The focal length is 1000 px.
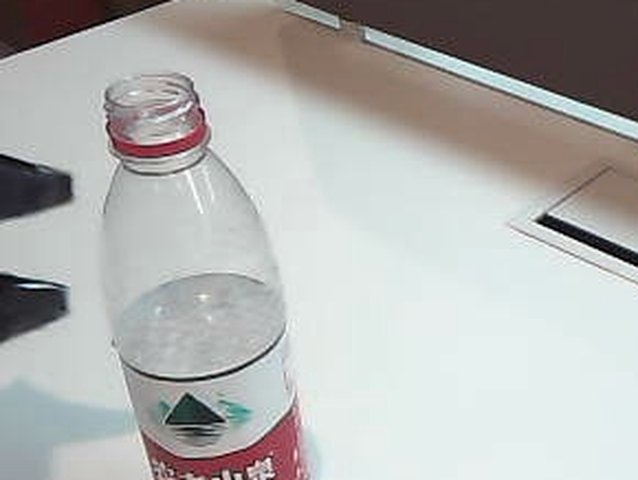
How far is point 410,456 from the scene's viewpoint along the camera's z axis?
1.640ft

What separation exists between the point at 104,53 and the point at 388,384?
0.521 metres

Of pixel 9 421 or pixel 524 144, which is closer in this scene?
pixel 9 421

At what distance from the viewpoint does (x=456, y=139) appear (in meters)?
0.774

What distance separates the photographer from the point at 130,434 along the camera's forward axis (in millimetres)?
534

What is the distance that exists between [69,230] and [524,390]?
0.337 meters

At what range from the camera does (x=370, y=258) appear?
0.649 m

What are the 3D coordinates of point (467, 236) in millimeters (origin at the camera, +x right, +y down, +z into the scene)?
(98, -3, 662)

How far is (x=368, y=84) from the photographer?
0.863 m

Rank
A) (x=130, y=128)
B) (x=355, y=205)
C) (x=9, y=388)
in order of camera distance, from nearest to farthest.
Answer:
1. (x=130, y=128)
2. (x=9, y=388)
3. (x=355, y=205)

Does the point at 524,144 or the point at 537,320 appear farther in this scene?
the point at 524,144

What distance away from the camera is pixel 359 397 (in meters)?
0.541

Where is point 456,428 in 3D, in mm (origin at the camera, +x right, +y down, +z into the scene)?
(71, 98, 514)

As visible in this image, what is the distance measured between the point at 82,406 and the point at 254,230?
0.238m

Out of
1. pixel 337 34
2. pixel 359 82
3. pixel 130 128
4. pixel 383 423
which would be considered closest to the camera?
pixel 130 128

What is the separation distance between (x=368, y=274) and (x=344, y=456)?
159 millimetres

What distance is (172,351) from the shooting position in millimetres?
353

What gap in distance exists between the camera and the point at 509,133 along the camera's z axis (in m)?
0.774

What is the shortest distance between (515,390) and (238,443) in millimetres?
207

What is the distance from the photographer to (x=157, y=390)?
36.1 centimetres

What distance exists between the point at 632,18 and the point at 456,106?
0.173 m

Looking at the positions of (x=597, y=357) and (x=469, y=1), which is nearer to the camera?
(x=597, y=357)

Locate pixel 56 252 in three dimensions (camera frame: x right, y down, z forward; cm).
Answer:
(-16.8, 0.9, 68.5)
